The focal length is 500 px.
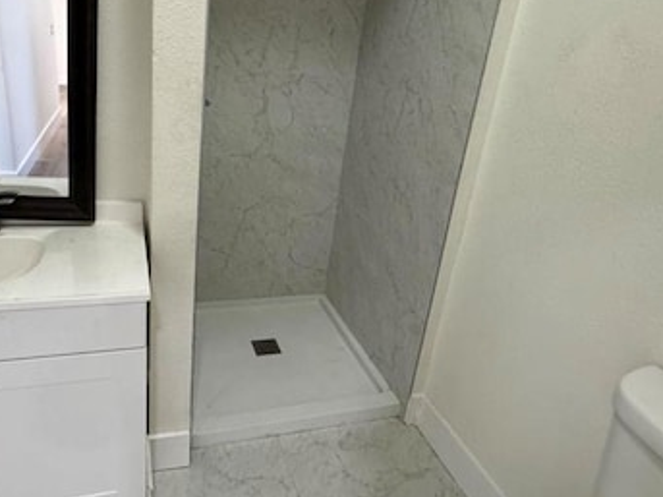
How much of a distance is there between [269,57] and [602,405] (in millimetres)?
1655

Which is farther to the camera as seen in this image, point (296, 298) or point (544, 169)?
point (296, 298)

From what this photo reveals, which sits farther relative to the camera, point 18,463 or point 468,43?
point 468,43

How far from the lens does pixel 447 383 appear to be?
1780 mm

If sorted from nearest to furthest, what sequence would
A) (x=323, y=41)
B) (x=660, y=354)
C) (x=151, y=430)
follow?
1. (x=660, y=354)
2. (x=151, y=430)
3. (x=323, y=41)

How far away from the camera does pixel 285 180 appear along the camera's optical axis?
2309 millimetres

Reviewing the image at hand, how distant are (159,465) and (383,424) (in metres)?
0.81

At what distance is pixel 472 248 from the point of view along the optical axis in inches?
63.4

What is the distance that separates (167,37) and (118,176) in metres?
0.48

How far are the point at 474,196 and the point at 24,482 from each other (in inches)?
56.3

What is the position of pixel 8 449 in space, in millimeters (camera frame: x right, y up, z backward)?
(-739, -454, -1123)

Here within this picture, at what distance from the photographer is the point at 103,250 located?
125 cm

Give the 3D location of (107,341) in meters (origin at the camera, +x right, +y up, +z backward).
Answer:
(-0.51, -0.20, -1.11)

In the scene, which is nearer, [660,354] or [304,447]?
[660,354]

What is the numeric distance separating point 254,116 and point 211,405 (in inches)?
46.3

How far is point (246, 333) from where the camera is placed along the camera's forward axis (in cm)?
231

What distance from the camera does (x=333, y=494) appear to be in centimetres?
163

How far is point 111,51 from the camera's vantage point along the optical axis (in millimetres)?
1243

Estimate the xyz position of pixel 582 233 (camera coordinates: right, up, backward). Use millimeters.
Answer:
(587, 42, -1242)

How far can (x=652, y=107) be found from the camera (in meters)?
1.07

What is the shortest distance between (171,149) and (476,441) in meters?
1.28

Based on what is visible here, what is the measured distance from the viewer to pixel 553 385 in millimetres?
1353

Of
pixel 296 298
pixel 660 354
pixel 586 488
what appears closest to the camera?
pixel 660 354
